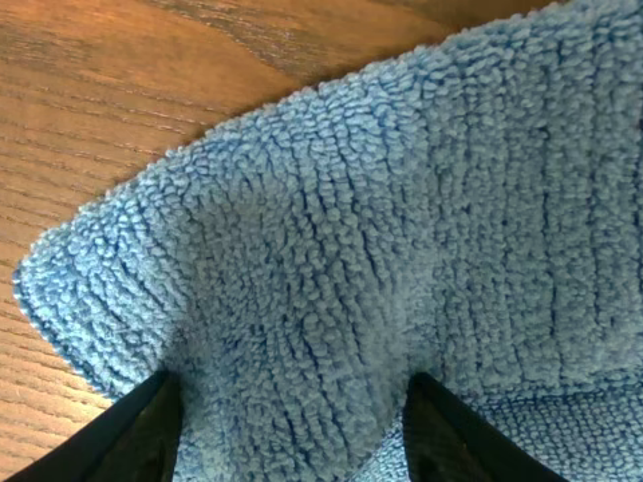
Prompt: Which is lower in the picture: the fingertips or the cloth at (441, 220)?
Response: the fingertips

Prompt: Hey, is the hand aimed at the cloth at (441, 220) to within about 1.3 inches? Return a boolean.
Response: false

